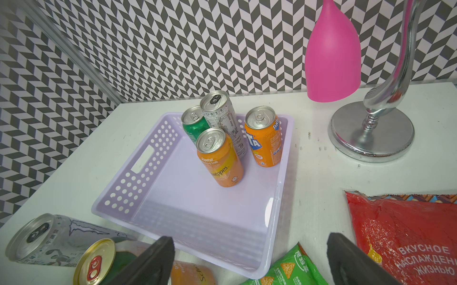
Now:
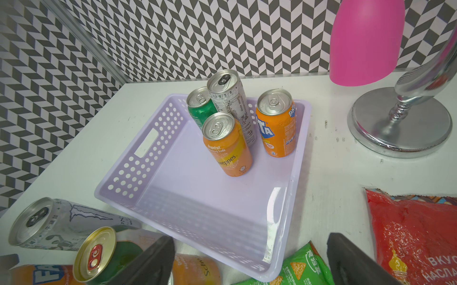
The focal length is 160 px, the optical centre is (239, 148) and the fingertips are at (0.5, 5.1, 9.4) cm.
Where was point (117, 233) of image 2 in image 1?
[116, 244]
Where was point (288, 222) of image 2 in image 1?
[276, 225]
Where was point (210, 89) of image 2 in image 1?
[203, 108]
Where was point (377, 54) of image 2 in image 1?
[342, 76]
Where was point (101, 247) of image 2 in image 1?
[101, 258]
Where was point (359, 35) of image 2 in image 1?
[325, 61]
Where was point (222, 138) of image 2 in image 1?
[214, 151]
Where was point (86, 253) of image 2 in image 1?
[85, 264]
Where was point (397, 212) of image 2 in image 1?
[372, 210]
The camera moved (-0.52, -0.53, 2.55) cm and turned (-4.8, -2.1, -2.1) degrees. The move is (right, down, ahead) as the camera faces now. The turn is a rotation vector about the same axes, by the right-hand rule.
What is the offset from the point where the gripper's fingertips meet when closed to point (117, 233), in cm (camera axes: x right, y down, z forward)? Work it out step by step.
Match in image 1: (116, 244)
Lens distortion: small
Without the rotation = (116, 244) rotated by (4.8, 2.1, 2.1) degrees = (127, 220)
Disparity in y = 220 - 233 = -13 px
Pixels from centre = 220 - 148 = 72 px
Depth = (focal length * move down - pixels from centre * move ahead) / disparity = (160 * (-0.53) - 72 * 2.55) / (-13) = (-84.8 - 183.6) / (-13) = -268.4 / (-13) = 20.6 cm
Right of the camera ~ -15.8 cm
Down from the camera ~ 10.3 cm
Offset = (right, down, depth) - fingertips = (-15.8, 10.3, 20.6) - (0.5, 5.1, 9.4) = (-16.3, 5.2, 11.2) cm
Would the fingertips close on that exact spot? no
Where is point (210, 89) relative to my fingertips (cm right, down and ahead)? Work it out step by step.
Match in image 1: (203, 108)
Lens distortion: small
Without the rotation = (203, 108) rotated by (4.8, 2.1, 2.1) degrees = (210, 93)
Disparity in y = 93 - 89 = 4 px, too small to triangulate
Depth ~ 25.0 cm
Right of the camera ~ -4.5 cm
Down from the camera ~ -8.7 cm
Offset = (right, down, depth) - fingertips = (-4.5, -8.7, 25.0) - (0.5, 5.1, 9.4) = (-5.0, -13.8, 15.6) cm
Would the fingertips close on that exact spot? no
